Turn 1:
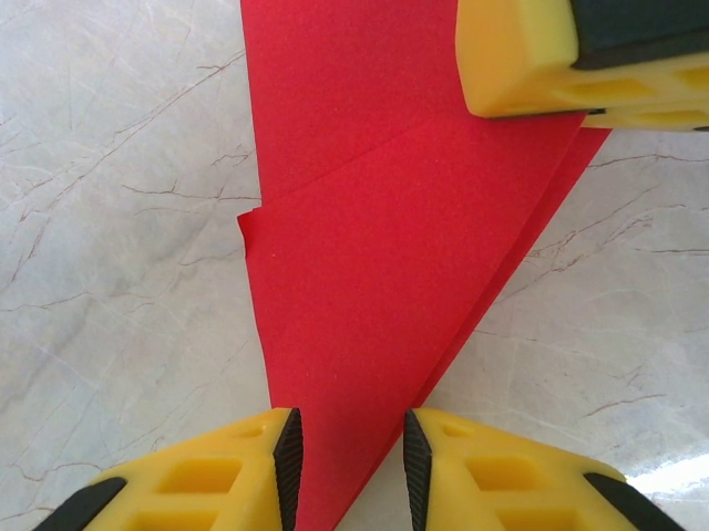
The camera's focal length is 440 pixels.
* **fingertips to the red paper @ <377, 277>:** right 0.3 in, up 0.9 in and forward 1.2 in
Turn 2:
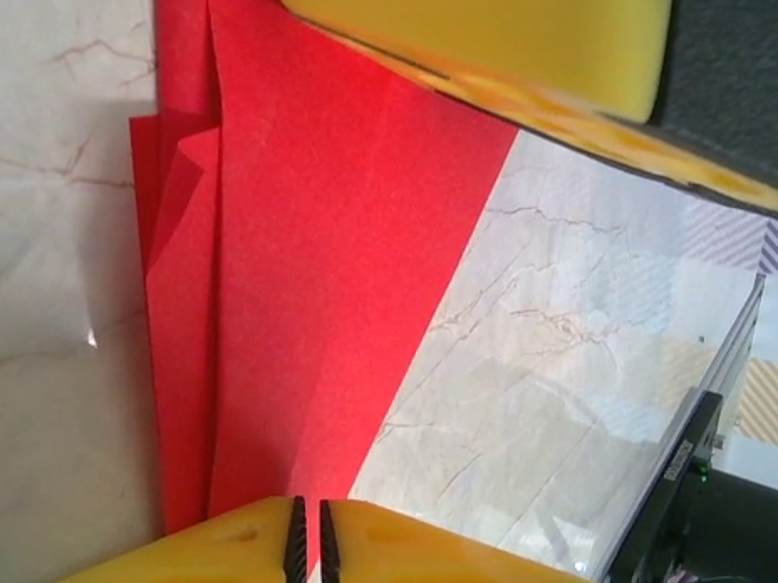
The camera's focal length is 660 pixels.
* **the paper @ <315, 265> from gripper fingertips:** 1.5 in
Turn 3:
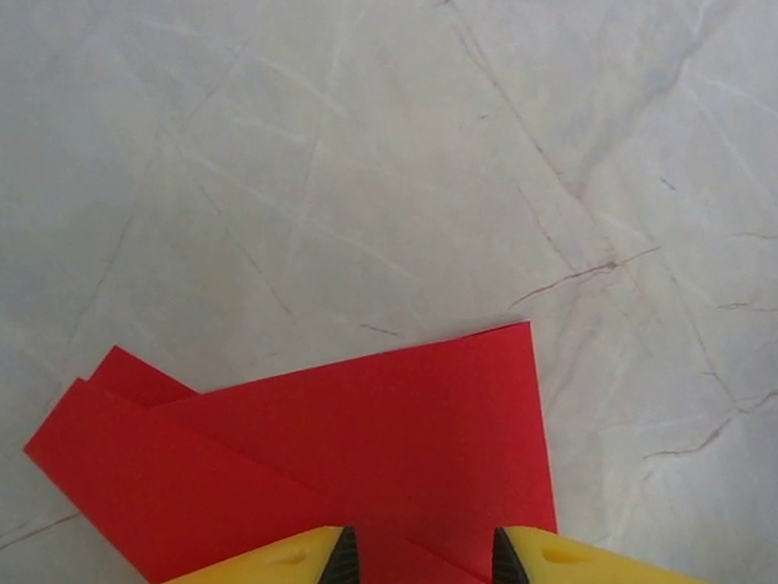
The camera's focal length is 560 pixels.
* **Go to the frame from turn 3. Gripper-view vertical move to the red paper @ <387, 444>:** up
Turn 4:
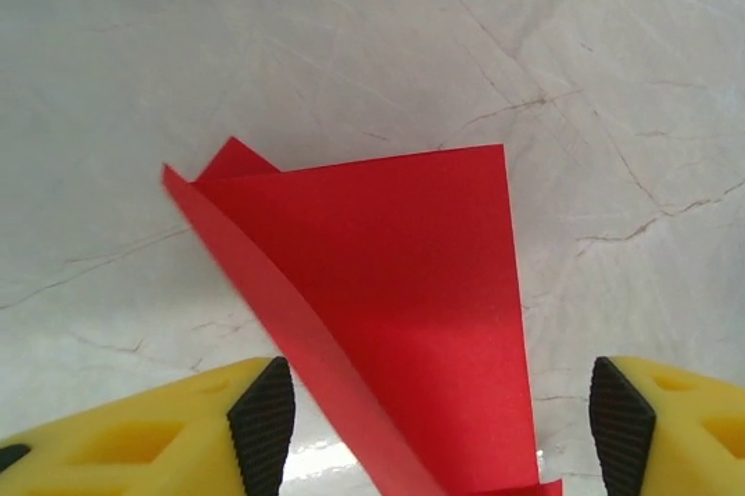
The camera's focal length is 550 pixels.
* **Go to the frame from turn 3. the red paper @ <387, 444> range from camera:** 3.7 in
